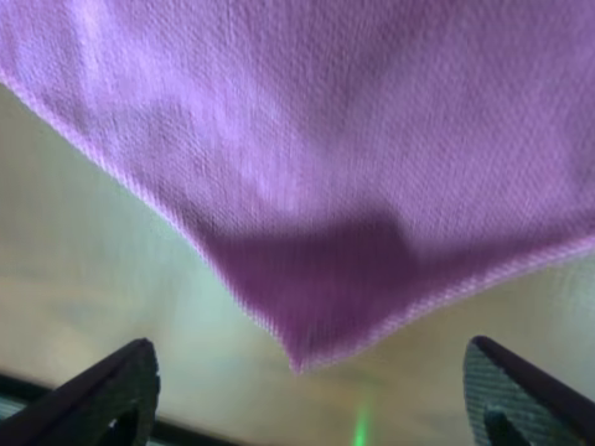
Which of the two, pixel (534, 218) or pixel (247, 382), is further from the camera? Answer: I'd go with pixel (247, 382).
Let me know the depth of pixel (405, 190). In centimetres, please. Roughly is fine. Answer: Around 13 centimetres.
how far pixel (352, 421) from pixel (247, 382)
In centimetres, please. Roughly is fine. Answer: Around 8 centimetres, point to point.
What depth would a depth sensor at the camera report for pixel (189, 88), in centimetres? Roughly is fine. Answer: Its depth is about 12 centimetres.
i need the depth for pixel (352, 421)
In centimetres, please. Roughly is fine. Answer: Estimated at 28 centimetres.
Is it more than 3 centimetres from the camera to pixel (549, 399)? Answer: Yep.
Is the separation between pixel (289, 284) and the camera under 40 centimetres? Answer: Yep.
